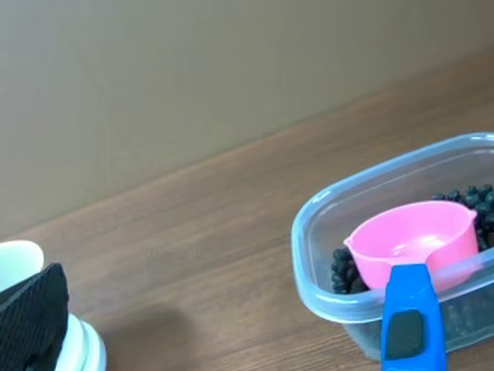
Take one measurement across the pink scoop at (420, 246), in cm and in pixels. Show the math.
Actual span ≈ 7.3 cm
Edges: (348, 246), (476, 246)
Apparent span = 476 - 348 = 128 px
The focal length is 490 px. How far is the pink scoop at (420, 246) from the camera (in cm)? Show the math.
Distance = focal length × actual span / apparent span = 490 × 7.3 / 128 = 27.9 cm
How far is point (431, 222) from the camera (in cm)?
29.3
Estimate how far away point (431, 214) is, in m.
0.295
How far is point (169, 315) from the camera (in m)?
0.401
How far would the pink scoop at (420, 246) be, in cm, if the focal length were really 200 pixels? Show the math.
Distance = focal length × actual span / apparent span = 200 × 7.3 / 128 = 11.4 cm
